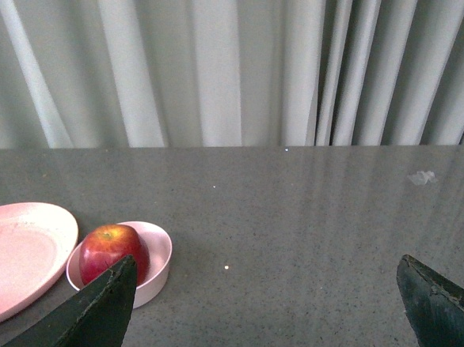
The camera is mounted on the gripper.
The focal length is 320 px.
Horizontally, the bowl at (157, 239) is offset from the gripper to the left.
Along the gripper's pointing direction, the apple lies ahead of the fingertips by 200mm.
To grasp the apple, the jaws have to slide left.
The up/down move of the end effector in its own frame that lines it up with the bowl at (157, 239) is 193mm down.
